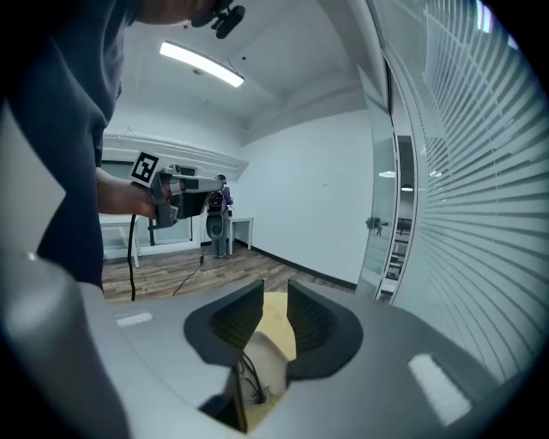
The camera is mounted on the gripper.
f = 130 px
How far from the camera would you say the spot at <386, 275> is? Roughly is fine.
124 centimetres

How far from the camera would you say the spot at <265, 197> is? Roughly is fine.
246 centimetres

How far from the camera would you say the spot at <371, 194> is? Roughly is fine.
133 centimetres

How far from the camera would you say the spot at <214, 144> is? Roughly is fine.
248 centimetres

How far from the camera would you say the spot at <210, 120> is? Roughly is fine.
228 centimetres

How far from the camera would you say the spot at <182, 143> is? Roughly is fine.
175 centimetres

